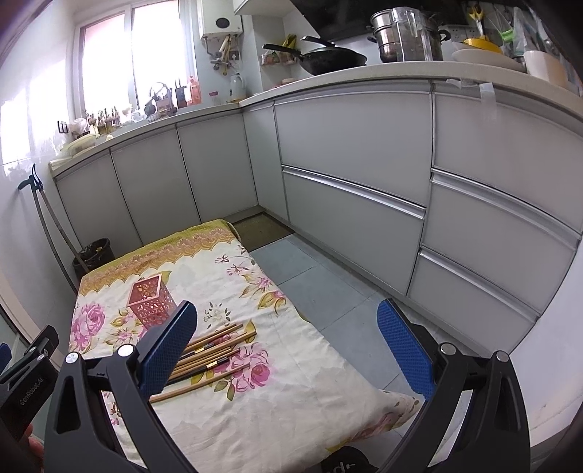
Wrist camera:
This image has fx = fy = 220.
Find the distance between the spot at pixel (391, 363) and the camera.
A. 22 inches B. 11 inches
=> A. 22 inches
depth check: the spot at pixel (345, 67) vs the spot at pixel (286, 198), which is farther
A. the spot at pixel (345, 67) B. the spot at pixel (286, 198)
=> B. the spot at pixel (286, 198)
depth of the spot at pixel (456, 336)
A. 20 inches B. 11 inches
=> A. 20 inches
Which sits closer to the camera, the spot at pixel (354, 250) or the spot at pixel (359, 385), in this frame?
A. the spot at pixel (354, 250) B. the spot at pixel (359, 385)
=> B. the spot at pixel (359, 385)
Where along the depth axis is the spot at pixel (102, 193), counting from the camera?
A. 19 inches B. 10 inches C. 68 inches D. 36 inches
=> D. 36 inches
